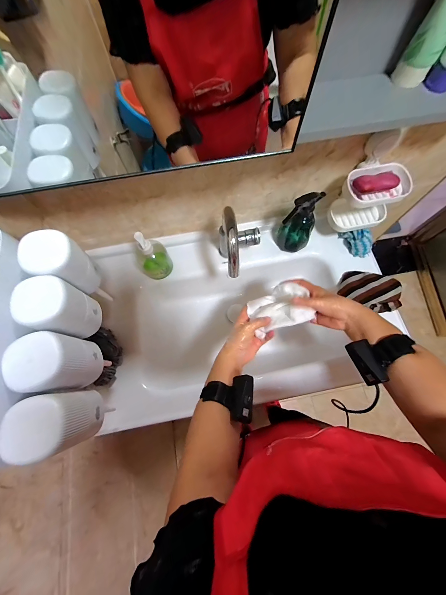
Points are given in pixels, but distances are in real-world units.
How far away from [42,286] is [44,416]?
15.5 cm

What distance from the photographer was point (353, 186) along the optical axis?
490 millimetres

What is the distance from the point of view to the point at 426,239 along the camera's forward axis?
1209mm

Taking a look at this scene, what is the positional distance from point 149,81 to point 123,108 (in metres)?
0.814

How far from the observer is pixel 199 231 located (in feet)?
2.086

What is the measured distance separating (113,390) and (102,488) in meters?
0.211

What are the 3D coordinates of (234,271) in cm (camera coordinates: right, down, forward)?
(2.4, -5.3, 47.1)

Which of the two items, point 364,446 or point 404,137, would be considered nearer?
point 364,446

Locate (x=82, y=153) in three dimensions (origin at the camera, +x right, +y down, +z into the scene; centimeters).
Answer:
(-26.0, -26.6, 42.3)

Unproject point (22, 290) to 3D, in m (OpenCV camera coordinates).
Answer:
(-0.249, -0.009, 0.284)

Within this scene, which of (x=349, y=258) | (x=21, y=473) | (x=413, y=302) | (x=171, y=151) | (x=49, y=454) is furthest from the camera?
(x=413, y=302)

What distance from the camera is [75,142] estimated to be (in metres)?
0.403

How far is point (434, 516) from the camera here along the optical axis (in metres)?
0.185

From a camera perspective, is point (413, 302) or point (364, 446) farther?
point (413, 302)

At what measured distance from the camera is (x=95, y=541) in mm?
460

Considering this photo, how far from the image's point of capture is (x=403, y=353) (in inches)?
14.07

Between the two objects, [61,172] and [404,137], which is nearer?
[61,172]

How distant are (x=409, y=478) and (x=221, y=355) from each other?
306 mm

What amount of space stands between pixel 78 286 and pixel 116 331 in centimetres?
25.0

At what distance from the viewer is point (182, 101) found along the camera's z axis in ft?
1.847

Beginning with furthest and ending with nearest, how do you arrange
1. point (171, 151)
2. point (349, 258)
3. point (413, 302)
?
1. point (413, 302)
2. point (349, 258)
3. point (171, 151)

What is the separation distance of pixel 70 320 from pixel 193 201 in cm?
36.9

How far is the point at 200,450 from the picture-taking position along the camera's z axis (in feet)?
1.035
